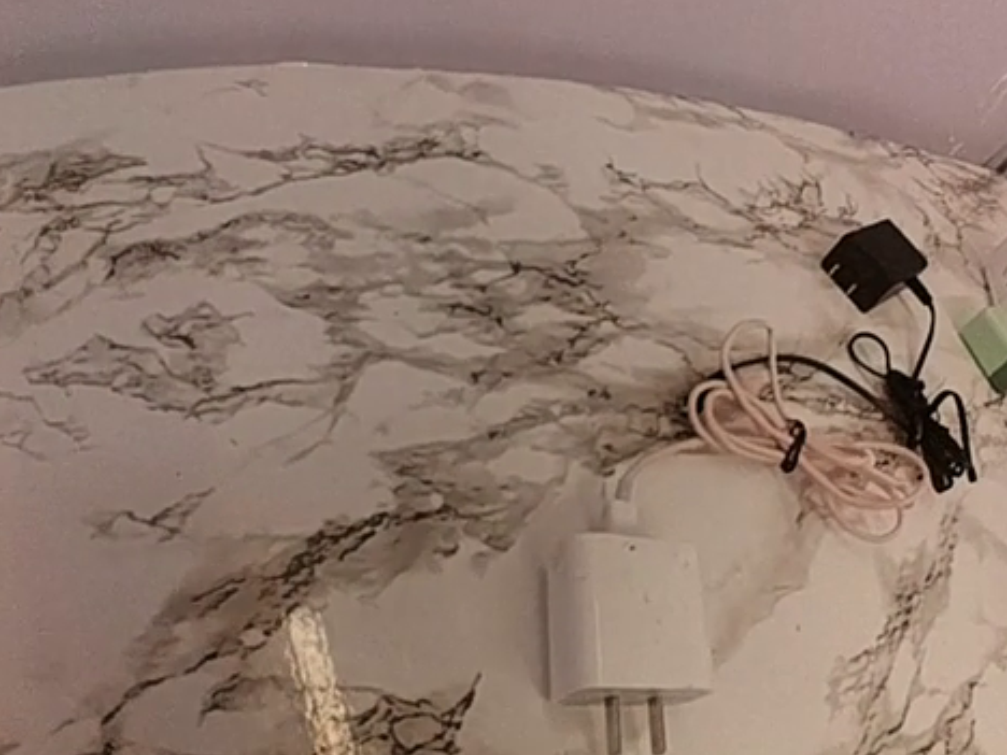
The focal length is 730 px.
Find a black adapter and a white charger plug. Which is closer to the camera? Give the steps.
Black adapter: pixel (870, 261), depth ≈ 33.3 cm
White charger plug: pixel (627, 620), depth ≈ 18.3 cm
Comparison: 18.3 < 33.3
Answer: white charger plug
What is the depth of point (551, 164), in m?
0.31
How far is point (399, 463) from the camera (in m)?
0.21
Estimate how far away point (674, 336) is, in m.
0.28
